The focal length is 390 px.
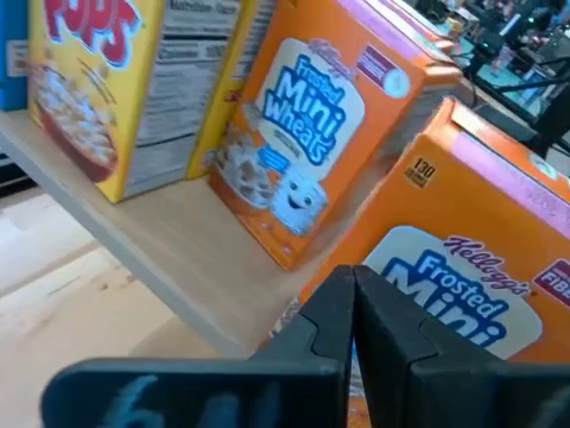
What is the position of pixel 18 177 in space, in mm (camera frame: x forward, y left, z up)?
(352, 228, 31)

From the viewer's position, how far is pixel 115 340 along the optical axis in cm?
29.5

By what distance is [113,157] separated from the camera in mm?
177

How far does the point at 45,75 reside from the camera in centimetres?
18.7

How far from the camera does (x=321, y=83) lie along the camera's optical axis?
158mm

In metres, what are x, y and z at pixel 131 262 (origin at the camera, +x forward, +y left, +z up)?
(0.180, 0.069, -0.022)

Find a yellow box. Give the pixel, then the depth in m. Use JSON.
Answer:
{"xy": [116, 83], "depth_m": 0.157}

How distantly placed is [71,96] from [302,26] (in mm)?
107

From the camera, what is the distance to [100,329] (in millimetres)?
295

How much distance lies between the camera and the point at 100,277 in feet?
1.064

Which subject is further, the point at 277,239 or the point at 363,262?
the point at 277,239

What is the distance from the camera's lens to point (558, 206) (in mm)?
95

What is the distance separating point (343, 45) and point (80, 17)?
103 millimetres

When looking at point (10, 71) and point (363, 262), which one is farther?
point (10, 71)

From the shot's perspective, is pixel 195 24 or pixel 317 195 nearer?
pixel 195 24

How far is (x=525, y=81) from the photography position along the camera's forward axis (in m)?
1.638

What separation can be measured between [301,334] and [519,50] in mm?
2070

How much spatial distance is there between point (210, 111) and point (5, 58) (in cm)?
9.3
